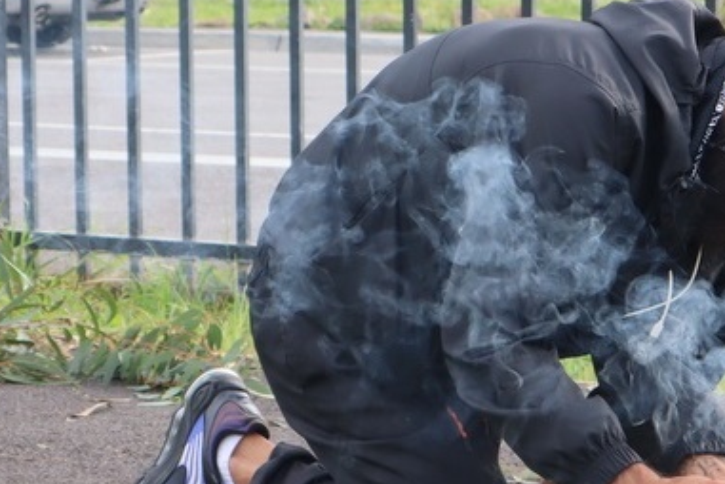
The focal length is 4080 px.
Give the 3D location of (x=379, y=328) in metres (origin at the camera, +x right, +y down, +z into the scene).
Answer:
(0.03, 0.16, 7.59)

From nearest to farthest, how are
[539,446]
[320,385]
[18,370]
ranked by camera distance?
1. [539,446]
2. [320,385]
3. [18,370]

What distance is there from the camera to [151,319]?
472 inches

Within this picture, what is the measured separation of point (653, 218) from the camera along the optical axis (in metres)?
7.18

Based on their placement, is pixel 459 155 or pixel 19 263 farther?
pixel 19 263

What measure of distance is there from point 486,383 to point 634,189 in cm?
49

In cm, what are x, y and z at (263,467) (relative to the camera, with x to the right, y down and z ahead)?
(-20, 45, 807)

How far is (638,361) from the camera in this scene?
7.86 metres

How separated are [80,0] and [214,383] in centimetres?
445

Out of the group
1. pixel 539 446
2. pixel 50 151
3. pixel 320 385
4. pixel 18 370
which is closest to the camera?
pixel 539 446

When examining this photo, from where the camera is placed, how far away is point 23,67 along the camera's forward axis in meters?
12.9

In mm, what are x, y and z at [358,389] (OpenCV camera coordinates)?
(-7, 278, 7694)

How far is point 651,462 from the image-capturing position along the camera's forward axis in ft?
26.0

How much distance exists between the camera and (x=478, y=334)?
266 inches

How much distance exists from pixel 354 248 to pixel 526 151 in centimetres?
85

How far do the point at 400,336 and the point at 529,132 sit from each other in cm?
95

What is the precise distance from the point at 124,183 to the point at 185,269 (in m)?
5.93

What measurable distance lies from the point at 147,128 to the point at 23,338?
1181cm

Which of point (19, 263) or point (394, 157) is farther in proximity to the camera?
point (19, 263)

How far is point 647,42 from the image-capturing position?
6903 millimetres

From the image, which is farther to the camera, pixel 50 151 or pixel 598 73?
pixel 50 151

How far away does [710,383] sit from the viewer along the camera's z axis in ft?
26.3

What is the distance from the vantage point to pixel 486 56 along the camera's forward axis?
6978 millimetres
